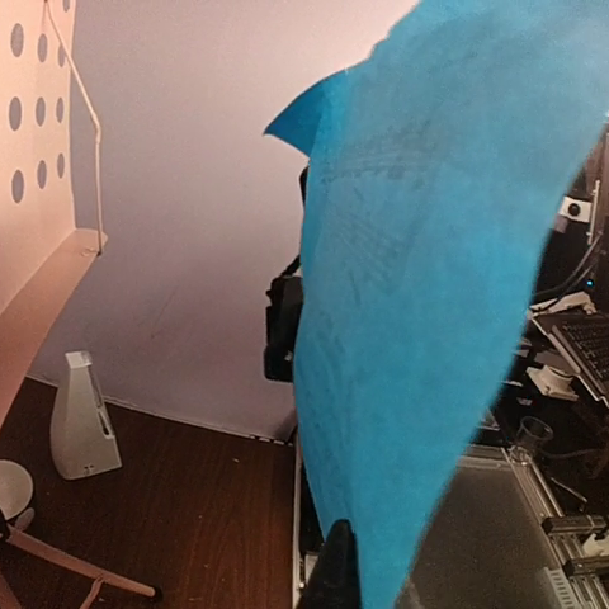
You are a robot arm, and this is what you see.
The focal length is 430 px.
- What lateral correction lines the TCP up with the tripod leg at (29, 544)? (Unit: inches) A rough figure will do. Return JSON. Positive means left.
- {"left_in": 10}
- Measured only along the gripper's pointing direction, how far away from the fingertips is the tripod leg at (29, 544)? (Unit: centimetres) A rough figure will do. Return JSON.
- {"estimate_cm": 7}
